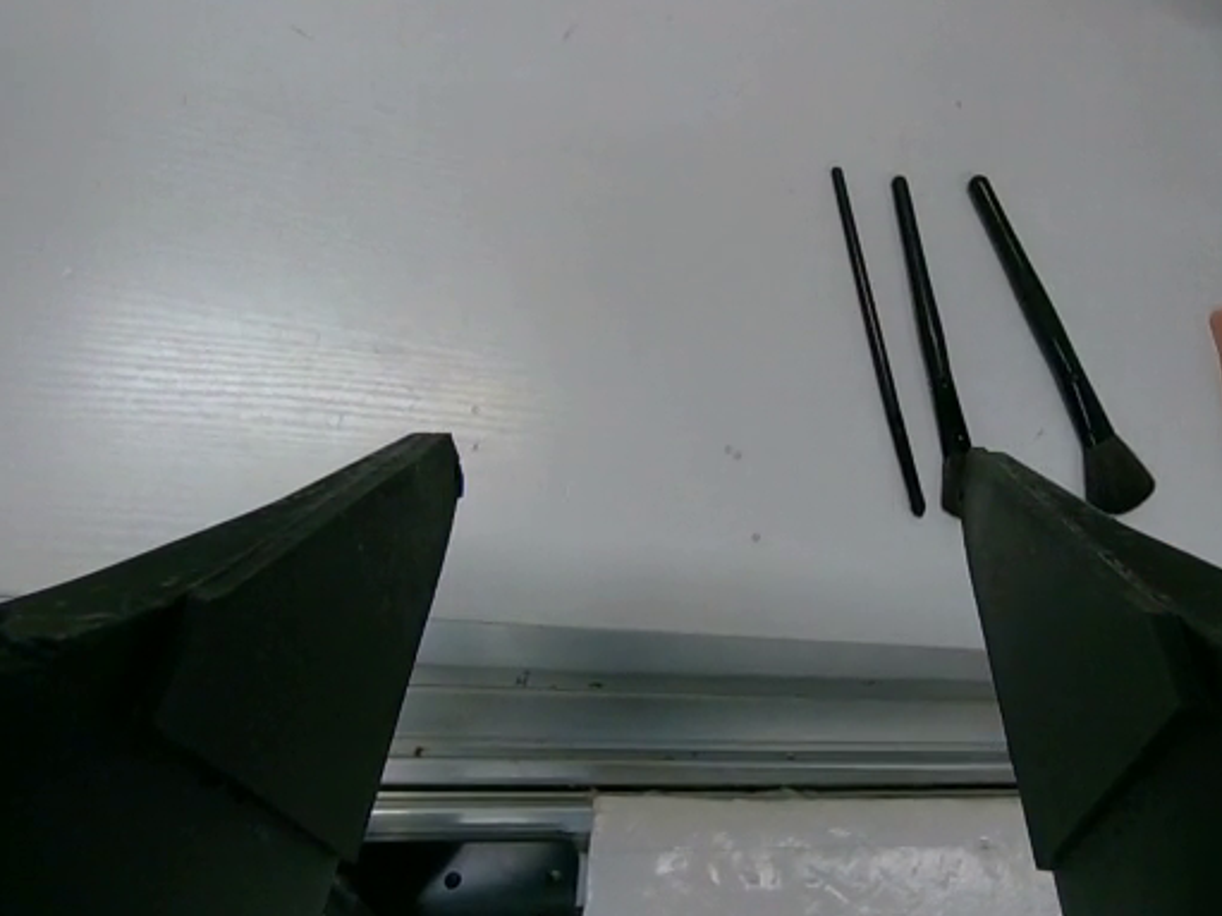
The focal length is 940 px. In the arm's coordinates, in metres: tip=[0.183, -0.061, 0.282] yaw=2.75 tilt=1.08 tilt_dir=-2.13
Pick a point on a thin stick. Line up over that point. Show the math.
Thin stick: at (840, 182)
Spot straight below the gripper: (541, 497)
Error right in the image ≈ 0.138 m
Error up in the image ≈ 0.156 m
Image right, in the arm's axes = (cos(yaw), sin(yaw)) = (cos(2.75), sin(2.75)) = (-0.924, 0.382)
Image up, in the arm's axes = (-sin(yaw), cos(yaw)) = (-0.382, -0.924)
Move = error right × image right + error up × image up = 0.138 × (-0.924, 0.382) + 0.156 × (-0.382, -0.924) = (-0.187, -0.091) m
New position = tip + move = (0.183, -0.061) + (-0.187, -0.091) = (-0.004, -0.152) m
Distance to move = √((-0.187)² + (-0.091)²) = 0.208 m
Lined up to begin with (within 0.02 m)? 0.208 ≥ 0.02, so no
